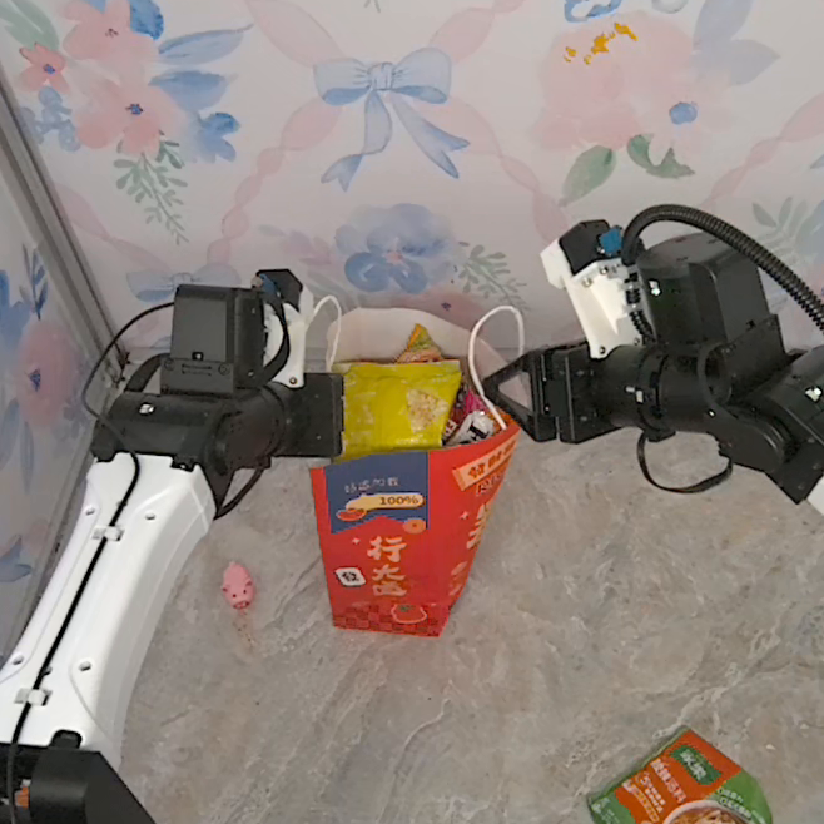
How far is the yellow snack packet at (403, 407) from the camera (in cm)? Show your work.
Endpoints: (403, 361), (403, 453)
Physical size ≈ 8.8 cm
Size in the image = 453 − 361 = 92 px
Focal length ≈ 940 px
Depth = focal length × physical size ÷ size in the image = 940 × 8.8 ÷ 92 = 89.9 cm
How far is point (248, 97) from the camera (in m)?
0.99
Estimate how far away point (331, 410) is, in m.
0.73
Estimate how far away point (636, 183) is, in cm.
107.0
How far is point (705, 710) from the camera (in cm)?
92.9
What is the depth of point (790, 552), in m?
1.05
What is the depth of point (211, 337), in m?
0.61
